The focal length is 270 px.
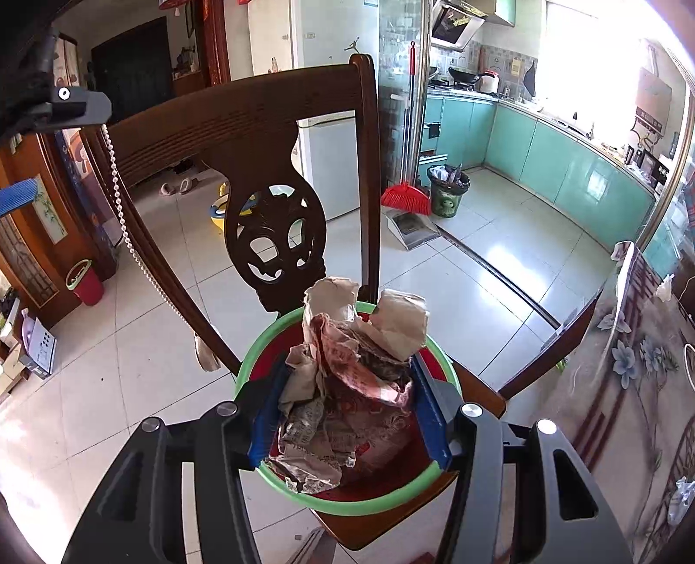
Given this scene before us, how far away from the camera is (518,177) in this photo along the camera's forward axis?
2082 mm

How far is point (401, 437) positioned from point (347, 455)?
27.0cm

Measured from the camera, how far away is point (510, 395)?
32.07 inches

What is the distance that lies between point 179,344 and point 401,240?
1262 millimetres

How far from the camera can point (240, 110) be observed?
10.55 inches

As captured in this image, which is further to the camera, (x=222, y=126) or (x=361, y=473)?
(x=361, y=473)

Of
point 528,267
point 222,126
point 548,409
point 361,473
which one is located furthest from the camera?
point 528,267

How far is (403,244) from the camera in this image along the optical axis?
4.746ft

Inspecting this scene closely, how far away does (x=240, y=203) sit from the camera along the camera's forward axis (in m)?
0.334

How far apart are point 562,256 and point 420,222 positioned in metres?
1.096

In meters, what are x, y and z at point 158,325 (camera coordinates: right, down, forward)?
(-0.967, 0.213, 1.109)

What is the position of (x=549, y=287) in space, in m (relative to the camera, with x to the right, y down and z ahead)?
(1.189, 0.016, 1.250)

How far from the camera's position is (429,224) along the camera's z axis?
1547 millimetres

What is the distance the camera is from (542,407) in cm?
80.4

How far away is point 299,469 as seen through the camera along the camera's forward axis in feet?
0.288

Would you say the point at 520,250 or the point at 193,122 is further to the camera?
the point at 520,250

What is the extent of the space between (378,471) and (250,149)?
474mm

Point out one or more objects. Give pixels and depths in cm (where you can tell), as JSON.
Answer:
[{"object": "crumpled white paper", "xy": [680, 491]}, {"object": "dark wooden chair", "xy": [243, 125], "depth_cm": 28.2}, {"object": "patterned table", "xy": [630, 392]}]
